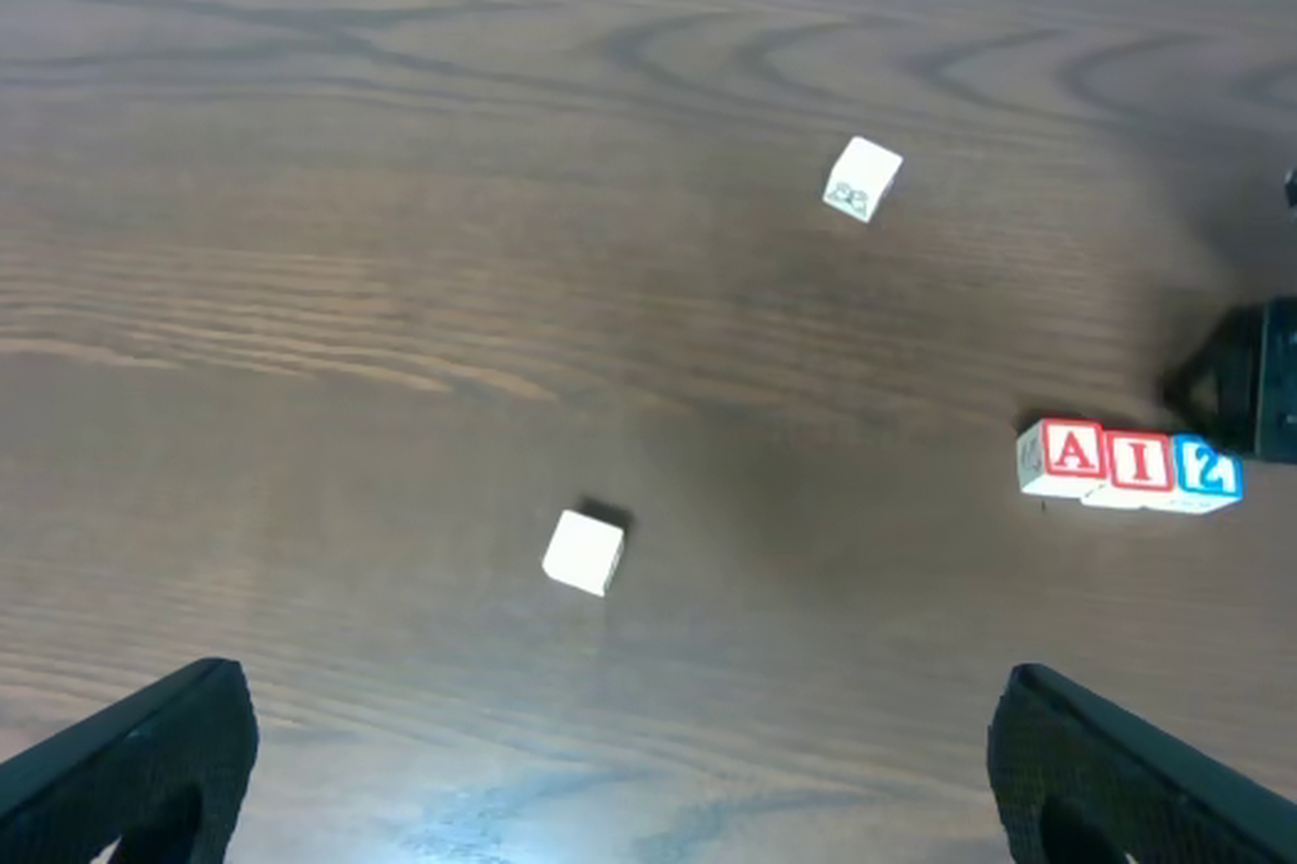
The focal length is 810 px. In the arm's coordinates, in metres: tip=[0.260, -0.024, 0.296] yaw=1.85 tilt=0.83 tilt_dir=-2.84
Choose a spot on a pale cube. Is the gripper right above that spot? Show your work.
Pale cube: pixel (862, 177)
Spot straight below the gripper: (628, 730)
Offset right in the picture ~ 0.132 m
Offset up in the picture ~ 0.289 m
Picture right, in the arm's axes = (cos(yaw), sin(yaw)) = (cos(1.85), sin(1.85)) = (-0.276, 0.961)
Picture up, in the arm's axes = (-sin(yaw), cos(yaw)) = (-0.961, -0.276)
Move = offset right * picture right + offset up * picture up = 0.132 * (-0.276, 0.961) + 0.289 * (-0.961, -0.276) = (-0.314, 0.047) m
Goal = tip + move = (0.260, -0.024) + (-0.314, 0.047) = (-0.054, 0.023) m
Distance to move = sqrt((-0.314)**2 + 0.047**2) = 0.317 m
Lined up (within 0.02 m)? 0.317 >= 0.02, so no
